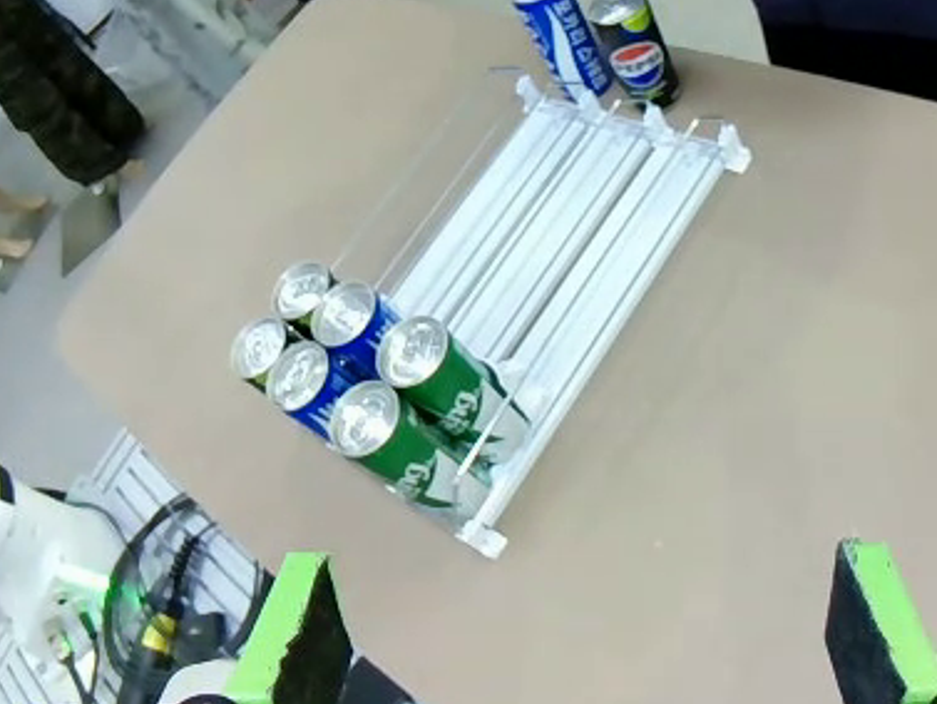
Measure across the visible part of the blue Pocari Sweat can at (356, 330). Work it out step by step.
True size ≈ 4.9 cm
Endpoints: (336, 355), (382, 299)
Size in the image = √((382 - 336)² + (355 - 299)²) = 72 px
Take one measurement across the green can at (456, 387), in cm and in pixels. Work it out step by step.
True size ≈ 4.9 cm
Endpoints: (429, 417), (479, 362)
Size in the image = √((479 - 429)² + (417 - 362)²) = 74 px
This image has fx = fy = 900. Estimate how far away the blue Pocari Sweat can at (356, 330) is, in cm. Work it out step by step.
Distance from the camera = focal length · true size / size in the image = 900 · 4.9 / 72 = 61.2 cm
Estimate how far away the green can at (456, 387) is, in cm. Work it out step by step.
Distance from the camera = focal length · true size / size in the image = 900 · 4.9 / 74 = 59.6 cm
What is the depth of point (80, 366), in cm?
92.1
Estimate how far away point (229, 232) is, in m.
0.94
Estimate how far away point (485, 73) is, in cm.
91.9
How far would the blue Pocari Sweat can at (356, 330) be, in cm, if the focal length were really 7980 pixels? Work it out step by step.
Distance from the camera = focal length · true size / size in the image = 7980 · 4.9 / 72 = 543.1 cm
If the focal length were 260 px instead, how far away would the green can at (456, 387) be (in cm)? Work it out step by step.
Distance from the camera = focal length · true size / size in the image = 260 · 4.9 / 74 = 17.2 cm
